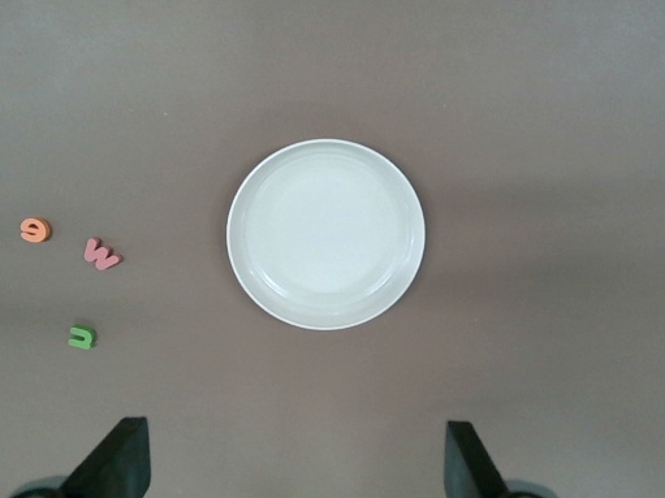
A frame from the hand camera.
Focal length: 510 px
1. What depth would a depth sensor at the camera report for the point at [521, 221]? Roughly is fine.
53 cm
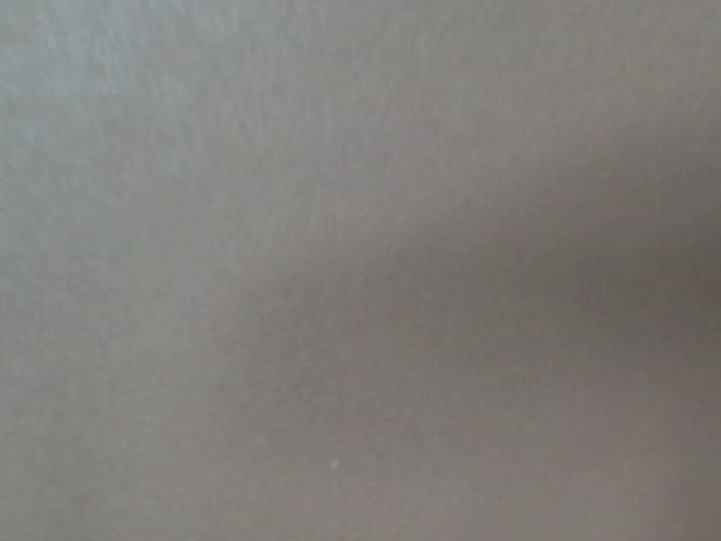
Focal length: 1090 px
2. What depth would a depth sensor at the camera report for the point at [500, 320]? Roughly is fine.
15 cm
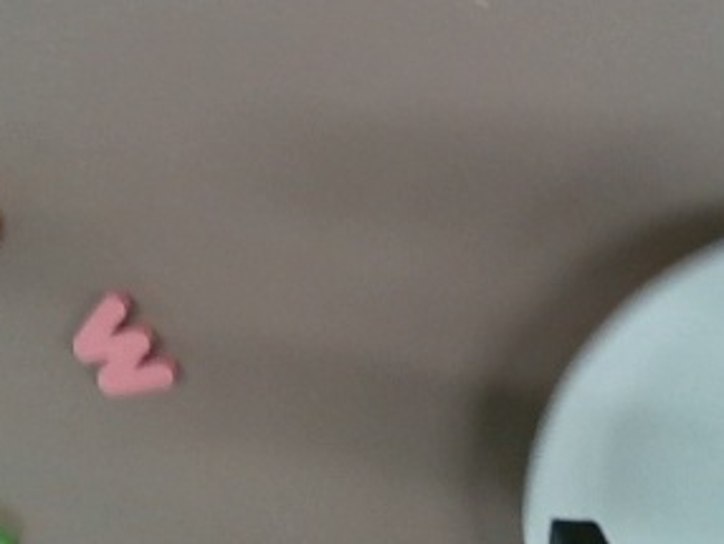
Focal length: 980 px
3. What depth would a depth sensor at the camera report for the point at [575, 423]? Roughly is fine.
33 cm
